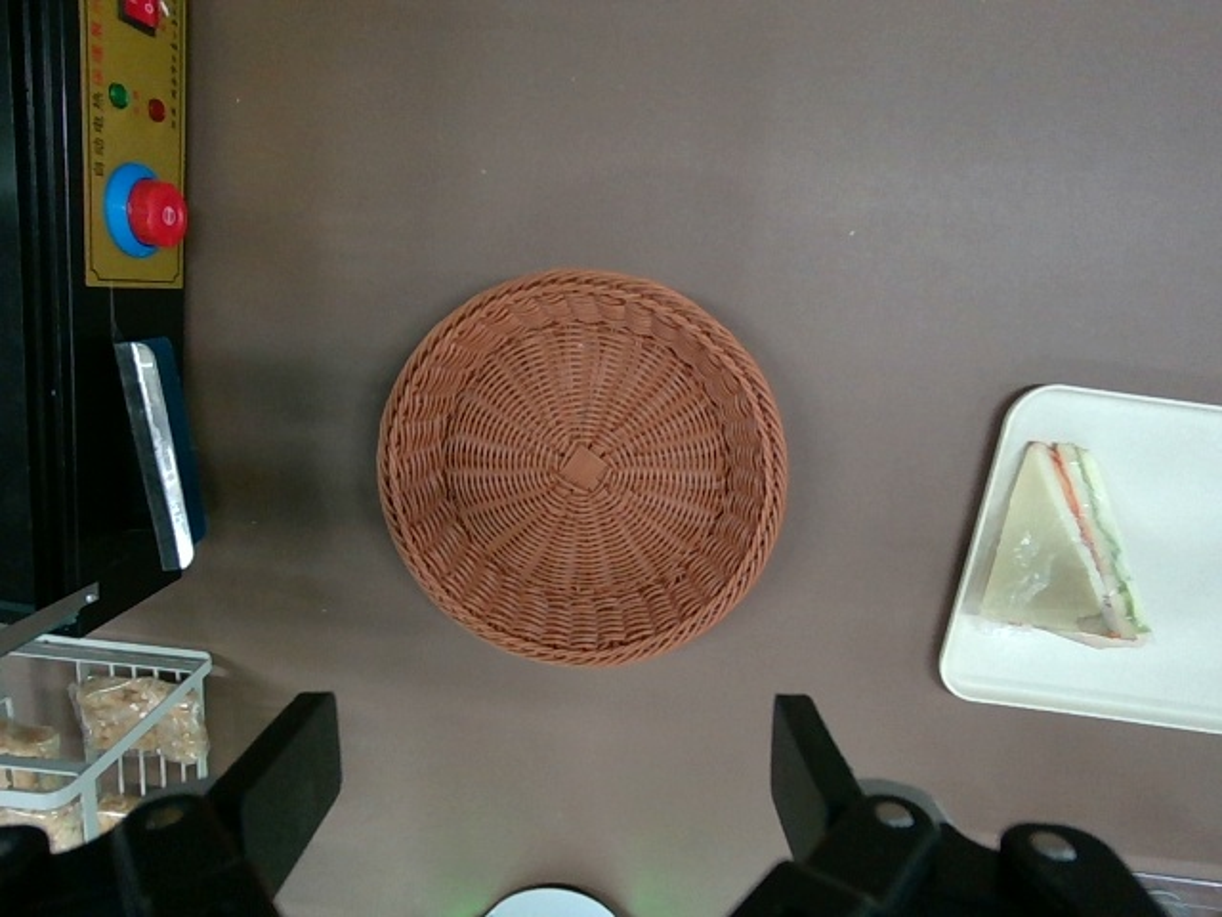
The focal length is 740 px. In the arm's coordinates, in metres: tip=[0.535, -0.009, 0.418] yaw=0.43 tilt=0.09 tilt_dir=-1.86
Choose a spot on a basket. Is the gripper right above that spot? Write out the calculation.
Basket: pixel (583, 472)
Where the gripper would land: (627, 414)
Offset right in the image ≈ -0.034 m
Offset up in the image ≈ -0.046 m
Image right, in the arm's axes = (cos(yaw), sin(yaw)) = (cos(0.43), sin(0.43)) = (0.909, 0.417)
Image up, in the arm's axes = (-sin(yaw), cos(yaw)) = (-0.417, 0.909)
Move = offset right × image right + offset up × image up = -0.034 × (0.909, 0.417) + (-0.046) × (-0.417, 0.909) = (-0.012, -0.056) m
Goal = tip + move = (0.535, -0.009) + (-0.012, -0.056) = (0.523, -0.065) m
Length of the move = √((-0.012)² + (-0.056)²) = 0.057 m
Lined up (within 0.02 m)? 0.057 ≥ 0.02, so no
